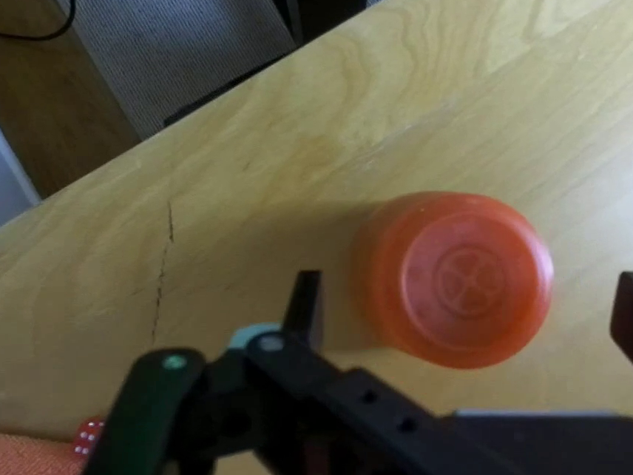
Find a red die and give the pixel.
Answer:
(88, 436)

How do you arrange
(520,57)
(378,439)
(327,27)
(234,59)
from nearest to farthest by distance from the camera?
(378,439) < (520,57) < (327,27) < (234,59)

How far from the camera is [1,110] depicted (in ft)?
3.694

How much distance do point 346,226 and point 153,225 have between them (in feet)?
0.332

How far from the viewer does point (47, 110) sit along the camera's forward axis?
1118 mm

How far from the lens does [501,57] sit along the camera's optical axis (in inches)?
11.32

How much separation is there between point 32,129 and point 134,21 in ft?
0.955

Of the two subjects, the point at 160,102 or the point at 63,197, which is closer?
the point at 63,197

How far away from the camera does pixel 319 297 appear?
14.5 centimetres

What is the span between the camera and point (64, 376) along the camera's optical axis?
29.4cm

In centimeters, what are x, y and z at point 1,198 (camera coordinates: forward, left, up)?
(100.1, 54.8, 6.8)

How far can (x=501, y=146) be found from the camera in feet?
0.939

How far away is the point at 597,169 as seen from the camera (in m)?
0.283

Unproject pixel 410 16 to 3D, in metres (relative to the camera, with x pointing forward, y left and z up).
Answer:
(0.291, -0.051, 0.120)

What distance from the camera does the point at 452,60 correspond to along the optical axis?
28.9 centimetres

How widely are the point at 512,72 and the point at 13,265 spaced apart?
0.283 metres

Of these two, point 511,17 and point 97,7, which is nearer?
point 511,17

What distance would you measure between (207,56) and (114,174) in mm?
865
